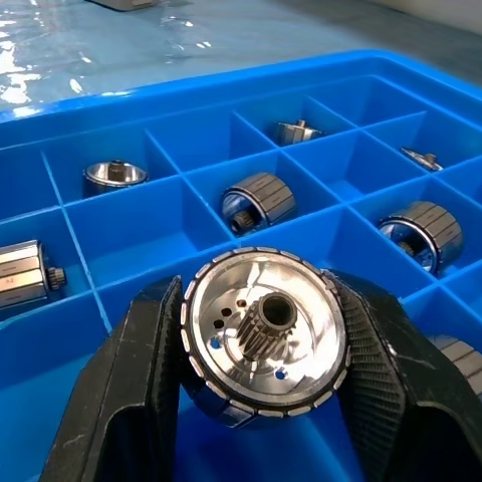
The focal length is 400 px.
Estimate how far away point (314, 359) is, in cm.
8.1
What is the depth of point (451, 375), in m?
0.064
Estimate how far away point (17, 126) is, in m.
0.181
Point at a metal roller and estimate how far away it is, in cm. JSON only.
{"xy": [265, 338], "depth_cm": 7.9}
